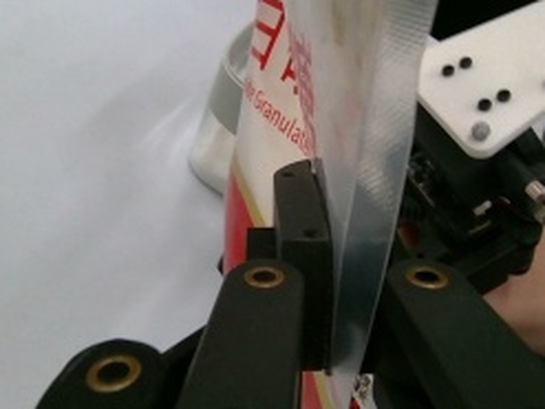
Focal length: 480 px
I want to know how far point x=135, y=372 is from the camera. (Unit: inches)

2.4

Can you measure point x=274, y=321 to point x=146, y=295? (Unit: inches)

9.2

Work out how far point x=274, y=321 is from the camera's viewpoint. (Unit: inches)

2.6

